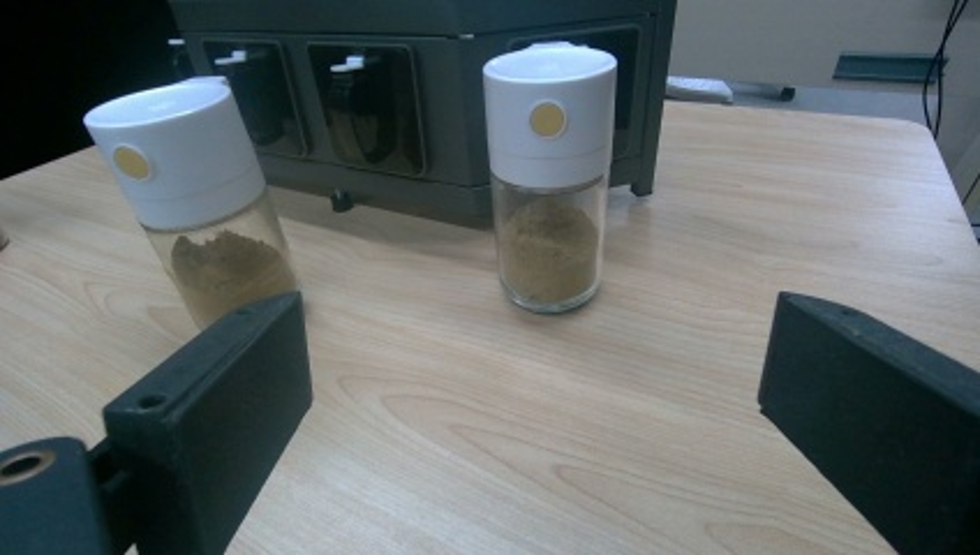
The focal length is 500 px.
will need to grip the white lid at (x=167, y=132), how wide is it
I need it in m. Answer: Somewhere near 0.055 m.
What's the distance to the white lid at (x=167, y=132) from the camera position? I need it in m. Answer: 0.201 m.
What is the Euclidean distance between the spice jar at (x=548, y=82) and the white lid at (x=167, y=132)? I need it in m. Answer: About 0.155 m.
